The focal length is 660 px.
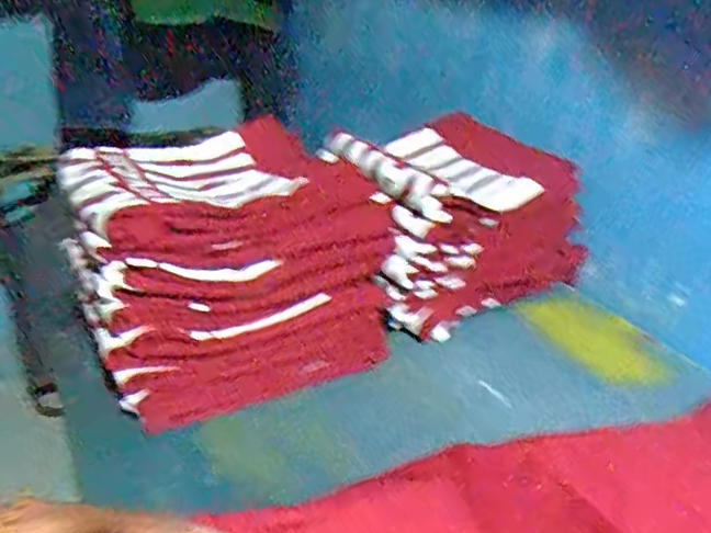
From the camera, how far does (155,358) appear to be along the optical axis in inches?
24.13

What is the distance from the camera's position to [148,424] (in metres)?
0.653

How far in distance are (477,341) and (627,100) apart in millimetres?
373

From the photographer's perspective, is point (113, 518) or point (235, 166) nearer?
point (113, 518)

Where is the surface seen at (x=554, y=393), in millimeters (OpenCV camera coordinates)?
(243, 154, 799)

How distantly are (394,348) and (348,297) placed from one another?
108 millimetres

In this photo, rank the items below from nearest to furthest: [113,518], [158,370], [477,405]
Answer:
[113,518]
[158,370]
[477,405]

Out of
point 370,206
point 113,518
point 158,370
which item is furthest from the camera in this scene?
point 370,206

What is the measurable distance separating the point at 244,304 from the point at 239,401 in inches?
4.46

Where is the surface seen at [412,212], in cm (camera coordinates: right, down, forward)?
(6.4, -6.2, 74.5)

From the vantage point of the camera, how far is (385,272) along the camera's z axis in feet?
2.370

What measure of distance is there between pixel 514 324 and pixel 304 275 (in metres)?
0.305

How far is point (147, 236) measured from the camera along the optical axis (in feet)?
1.834

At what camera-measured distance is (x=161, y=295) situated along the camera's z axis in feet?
1.937

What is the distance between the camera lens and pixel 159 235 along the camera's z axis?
0.564 metres

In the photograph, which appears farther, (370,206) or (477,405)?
(477,405)

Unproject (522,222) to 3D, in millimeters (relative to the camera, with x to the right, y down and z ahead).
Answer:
(204, -54, 798)

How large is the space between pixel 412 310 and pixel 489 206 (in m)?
0.161

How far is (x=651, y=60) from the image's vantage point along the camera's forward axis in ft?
2.751

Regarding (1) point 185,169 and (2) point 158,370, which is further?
(1) point 185,169

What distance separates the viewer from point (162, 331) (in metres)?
0.603

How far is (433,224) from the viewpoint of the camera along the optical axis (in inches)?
28.55

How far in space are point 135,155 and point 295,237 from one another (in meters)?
0.192
